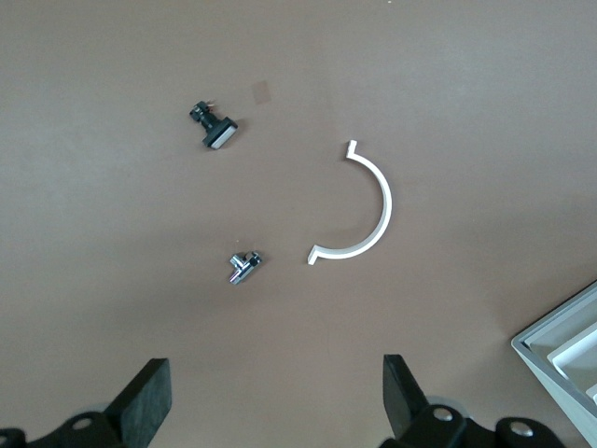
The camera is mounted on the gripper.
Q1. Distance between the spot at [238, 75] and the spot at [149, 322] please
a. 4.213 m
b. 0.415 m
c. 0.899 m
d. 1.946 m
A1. b

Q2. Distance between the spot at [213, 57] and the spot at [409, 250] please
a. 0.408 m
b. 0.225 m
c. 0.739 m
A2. a

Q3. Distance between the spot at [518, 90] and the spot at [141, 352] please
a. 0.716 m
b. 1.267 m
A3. a

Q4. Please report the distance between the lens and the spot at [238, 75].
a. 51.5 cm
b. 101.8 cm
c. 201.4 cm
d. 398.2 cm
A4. a

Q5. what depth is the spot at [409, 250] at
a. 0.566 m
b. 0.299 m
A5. a

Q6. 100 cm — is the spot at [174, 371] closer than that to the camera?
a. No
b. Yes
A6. b

